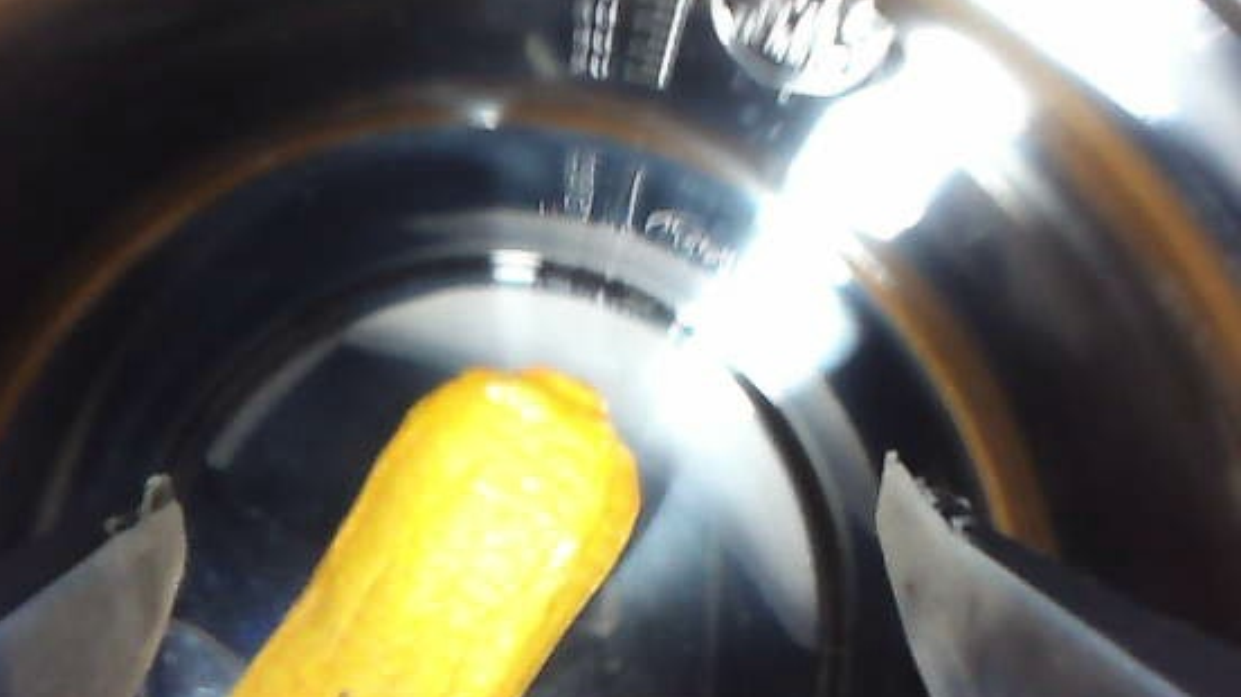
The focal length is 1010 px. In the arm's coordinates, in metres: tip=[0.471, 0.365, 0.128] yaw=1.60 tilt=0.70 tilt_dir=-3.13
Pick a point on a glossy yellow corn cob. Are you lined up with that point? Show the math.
Glossy yellow corn cob: pixel (421, 639)
Going straight down, the gripper lands at: (536, 521)
Gap right in the image ≈ -0.016 m
Gap up in the image ≈ -0.017 m
Image right, in the arm's axes = (cos(yaw), sin(yaw)) = (cos(1.60), sin(1.60)) = (-0.029, 1.000)
Image up, in the arm's axes = (-sin(yaw), cos(yaw)) = (-1.000, -0.029)
Move = gap right × image right + gap up × image up = -0.016 × (-0.029, 1.000) + (-0.017) × (-1.000, -0.029) = (0.017, -0.016) m
Goal = tip + move = (0.471, 0.365) + (0.017, -0.016) = (0.488, 0.349) m
Distance to move = √(0.017² + (-0.016)²) = 0.023 m
Lined up (within 0.02 m)? 0.023 ≥ 0.02, so no
